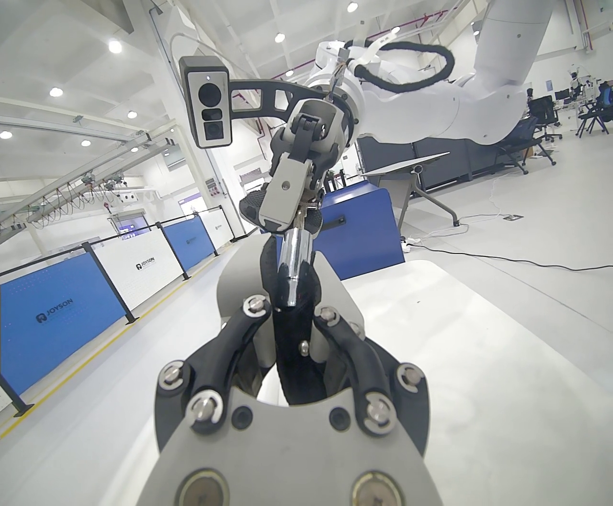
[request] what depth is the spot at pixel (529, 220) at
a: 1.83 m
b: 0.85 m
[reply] a
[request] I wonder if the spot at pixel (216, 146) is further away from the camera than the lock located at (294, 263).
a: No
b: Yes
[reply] b
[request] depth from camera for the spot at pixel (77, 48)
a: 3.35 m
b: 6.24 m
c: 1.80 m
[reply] a
